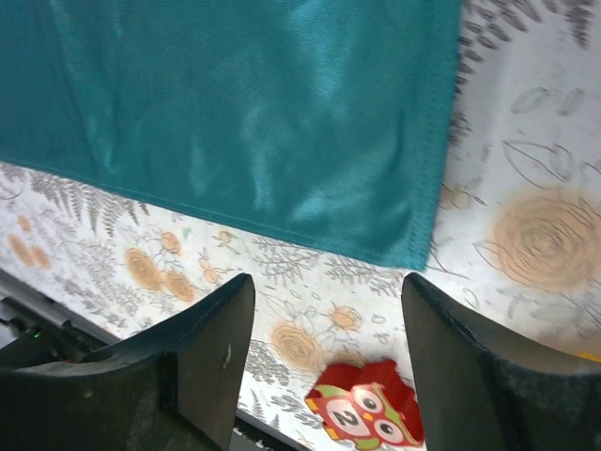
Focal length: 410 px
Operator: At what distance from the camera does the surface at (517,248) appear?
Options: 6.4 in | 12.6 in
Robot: 6.4 in
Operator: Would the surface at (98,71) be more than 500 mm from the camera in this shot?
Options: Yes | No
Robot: No
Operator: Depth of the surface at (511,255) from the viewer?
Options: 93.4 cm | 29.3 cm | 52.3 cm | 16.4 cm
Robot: 16.4 cm
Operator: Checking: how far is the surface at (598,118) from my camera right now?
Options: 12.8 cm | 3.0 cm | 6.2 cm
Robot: 12.8 cm
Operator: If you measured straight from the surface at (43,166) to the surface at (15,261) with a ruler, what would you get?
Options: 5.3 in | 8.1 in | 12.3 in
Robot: 8.1 in
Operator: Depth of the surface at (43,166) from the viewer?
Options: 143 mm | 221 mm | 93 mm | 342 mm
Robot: 342 mm
